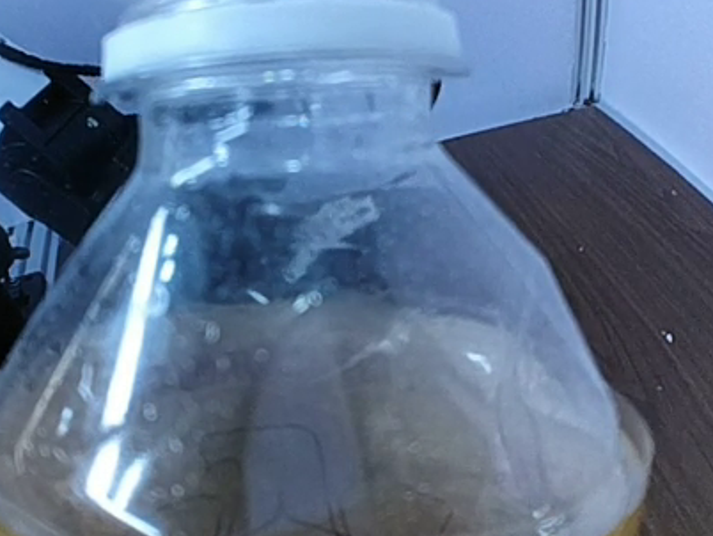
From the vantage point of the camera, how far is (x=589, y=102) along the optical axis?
0.798m

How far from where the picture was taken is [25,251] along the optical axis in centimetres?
62.5

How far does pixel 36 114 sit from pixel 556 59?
2.211ft

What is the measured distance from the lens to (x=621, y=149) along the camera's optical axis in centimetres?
66.8

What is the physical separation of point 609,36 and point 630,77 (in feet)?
0.210

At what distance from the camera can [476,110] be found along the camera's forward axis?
764 millimetres

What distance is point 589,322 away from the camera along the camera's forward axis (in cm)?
48.5

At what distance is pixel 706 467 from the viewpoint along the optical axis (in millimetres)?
373

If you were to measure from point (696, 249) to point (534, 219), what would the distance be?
0.170m

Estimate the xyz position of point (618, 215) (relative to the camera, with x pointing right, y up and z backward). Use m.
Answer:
(0.270, 0.052, -0.581)

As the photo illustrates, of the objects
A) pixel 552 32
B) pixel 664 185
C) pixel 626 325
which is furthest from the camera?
pixel 552 32

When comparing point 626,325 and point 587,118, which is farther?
point 587,118

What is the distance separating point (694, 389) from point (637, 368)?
2.02 inches

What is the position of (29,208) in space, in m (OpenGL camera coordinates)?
(-0.191, 0.034, -0.315)

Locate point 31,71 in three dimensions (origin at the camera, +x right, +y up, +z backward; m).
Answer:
(-0.188, 0.114, -0.301)

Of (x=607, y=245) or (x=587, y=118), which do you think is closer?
(x=607, y=245)

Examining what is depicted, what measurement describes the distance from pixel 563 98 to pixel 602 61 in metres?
0.081

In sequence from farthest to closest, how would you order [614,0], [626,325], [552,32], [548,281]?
[552,32] > [614,0] > [548,281] > [626,325]

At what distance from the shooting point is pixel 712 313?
47.5 cm

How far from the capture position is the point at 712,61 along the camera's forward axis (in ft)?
1.816

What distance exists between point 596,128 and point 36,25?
657 mm

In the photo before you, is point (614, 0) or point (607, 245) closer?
point (607, 245)

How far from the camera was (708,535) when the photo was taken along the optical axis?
0.335 metres
